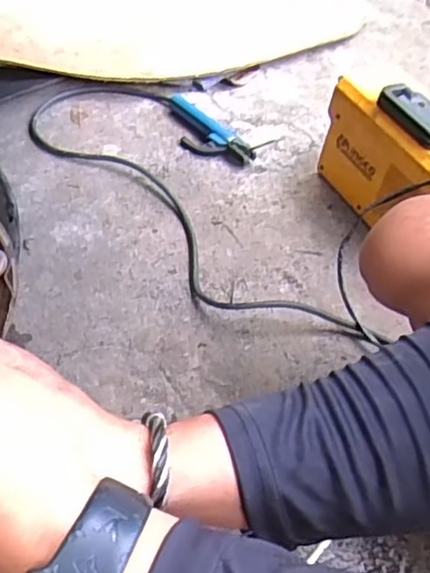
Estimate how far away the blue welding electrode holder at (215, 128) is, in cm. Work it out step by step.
Endpoints: (167, 101), (253, 160)
Physical size: about 18.5 cm
Size in pixels = sqrt((253 - 167)^2 + (160 - 101)^2) = 104 px
Focal length: about 630 px
Distance = focal length * physical size / size in pixels = 630 * 18.5 / 104 = 112.1 cm
